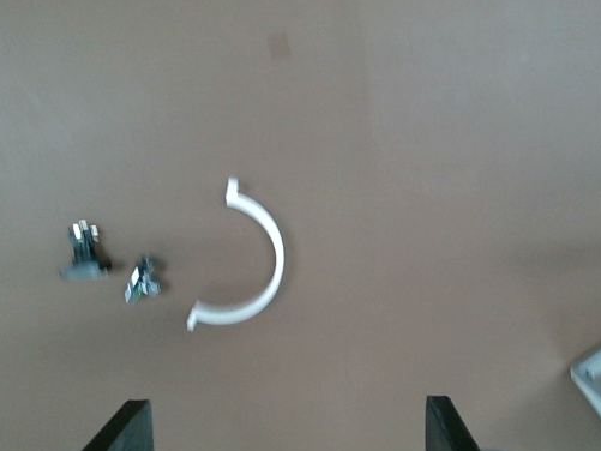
(1) hey which is further back, the surface at column 364, row 396 or the surface at column 553, row 73
Solution: surface at column 364, row 396
(2) How much distance separates the camera from the surface at column 394, row 244 in centimetres? Number only.
Solution: 58.4
(3) how far away is the surface at column 402, row 238 from the camera in this shot
Use centimetres. Number only.
Solution: 58.2
(4) Give the depth of the surface at column 324, row 197 relative to the camera. Use centimetres. Number only.
Solution: 57.6
(5) Tell me how far it is between the surface at column 394, row 244 and the surface at column 214, row 139. Use centimetres. Number only.
Solution: 25.6
